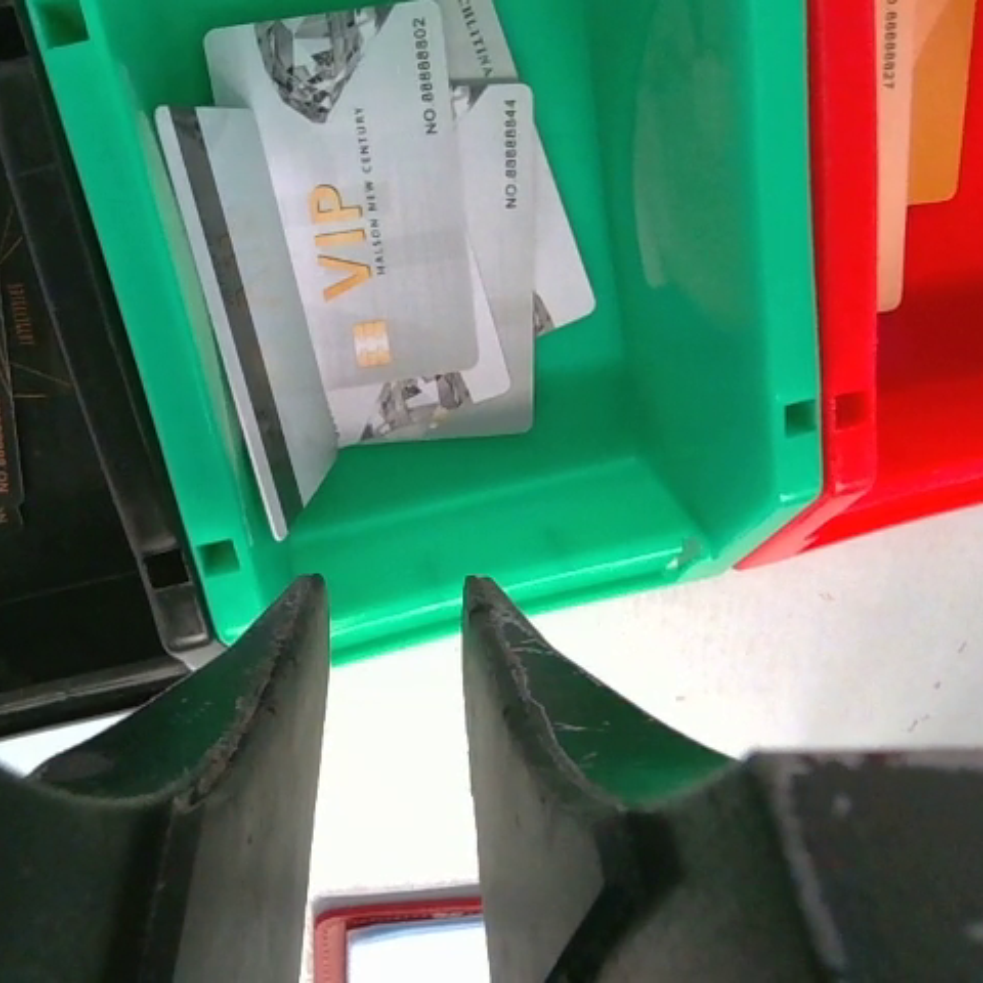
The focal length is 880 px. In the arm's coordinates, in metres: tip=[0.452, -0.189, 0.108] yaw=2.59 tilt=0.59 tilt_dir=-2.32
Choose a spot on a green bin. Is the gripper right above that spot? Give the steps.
Green bin: pixel (617, 502)
Going straight down, the gripper lands at: (350, 461)
Gap right in the image ≈ 0.066 m
Gap up in the image ≈ -0.006 m
Image right, in the arm's axes = (cos(yaw), sin(yaw)) = (cos(2.59), sin(2.59)) = (-0.852, 0.524)
Image up, in the arm's axes = (-sin(yaw), cos(yaw)) = (-0.524, -0.852)
Move = gap right * image right + gap up * image up = 0.066 * (-0.852, 0.524) + (-0.006) * (-0.524, -0.852) = (-0.053, 0.040) m
Target = tip + move = (0.452, -0.189) + (-0.053, 0.040) = (0.399, -0.149) m
Distance to move = sqrt((-0.053)^2 + 0.040^2) = 0.066 m
Lined up (within 0.02 m)? 0.066 >= 0.02, so no
